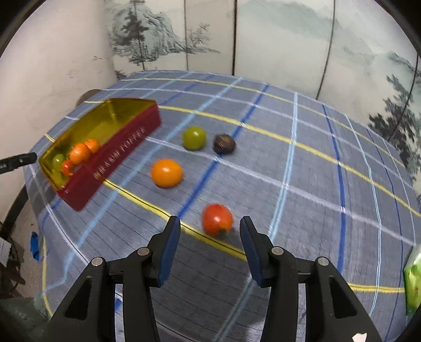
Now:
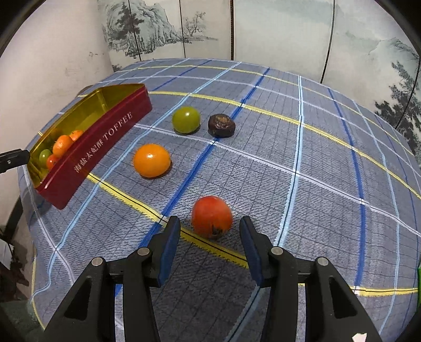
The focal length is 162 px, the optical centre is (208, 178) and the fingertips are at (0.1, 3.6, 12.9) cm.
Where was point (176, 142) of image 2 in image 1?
[186, 157]
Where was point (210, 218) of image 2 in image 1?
[217, 220]
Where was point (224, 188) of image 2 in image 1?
[225, 197]
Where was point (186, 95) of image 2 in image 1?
[191, 112]
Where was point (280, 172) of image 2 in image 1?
[272, 185]
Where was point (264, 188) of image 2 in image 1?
[258, 198]
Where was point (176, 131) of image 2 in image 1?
[185, 148]
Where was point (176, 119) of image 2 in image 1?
[186, 137]
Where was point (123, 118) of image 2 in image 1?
[137, 131]
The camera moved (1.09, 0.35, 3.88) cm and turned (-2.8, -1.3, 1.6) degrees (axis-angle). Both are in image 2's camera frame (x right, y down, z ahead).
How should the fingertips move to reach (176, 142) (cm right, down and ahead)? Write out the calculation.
Same point in image 1: (186, 157)
Lens distortion: small
With the camera's turn undone = (186, 157) rotated by (2.8, 1.3, -1.6) degrees = (189, 150)
Parallax in x = 189 - 176 = 13 px
Pixels from centre = 189 - 208 = -19 px
Depth = (focal length · move right - pixels from centre · move ahead) / parallax = (162 · 1.09 - (-19) · 3.88) / 13 = (176.58 - (-73.72)) / 13 = 250.3 / 13 = 19.3 cm
Right of the camera = (x - centre x) · depth / focal length = (176 - 208) · 19.3 / 162 = -3.8 cm
Down from the camera = (y - centre y) · depth / focal length = (142 - 178) · 19.3 / 162 = -4.3 cm
From the fingertips = (right, down, depth) - fingertips = (-3.8, -4.3, 19.3) - (0.1, 3.6, 12.9) = (-3.9, -7.9, 6.4) cm
Would the fingertips close on that exact spot? no
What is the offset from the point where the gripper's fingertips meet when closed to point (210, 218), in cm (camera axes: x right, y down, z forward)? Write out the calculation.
Same point in image 1: (217, 220)
Lens distortion: too large to triangulate
Depth ≈ 11.2 cm
Right of the camera = (x - centre x) · depth / focal length = (210 - 208) · 11.2 / 162 = 0.1 cm
Down from the camera = (y - centre y) · depth / focal length = (218 - 178) · 11.2 / 162 = 2.8 cm
From the fingertips = (right, down, depth) - fingertips = (0.1, 2.8, 11.2) - (0.1, 3.6, 12.9) = (0.0, -0.8, -1.7) cm
Would the fingertips close on that exact spot? maybe
